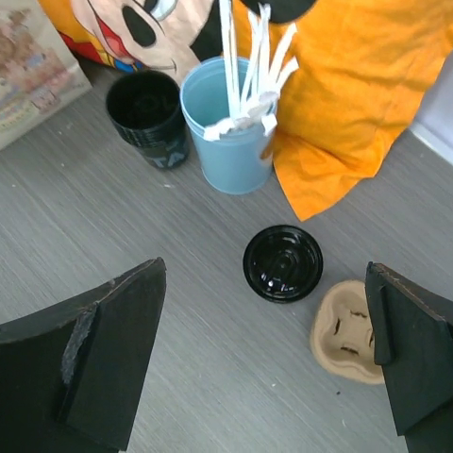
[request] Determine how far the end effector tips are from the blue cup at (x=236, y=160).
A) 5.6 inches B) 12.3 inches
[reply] B
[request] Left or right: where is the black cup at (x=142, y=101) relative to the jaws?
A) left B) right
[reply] A
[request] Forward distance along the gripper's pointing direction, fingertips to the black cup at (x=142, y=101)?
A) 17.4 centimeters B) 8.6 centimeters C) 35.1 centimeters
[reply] C
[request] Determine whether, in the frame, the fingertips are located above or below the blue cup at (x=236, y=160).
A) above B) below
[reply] B
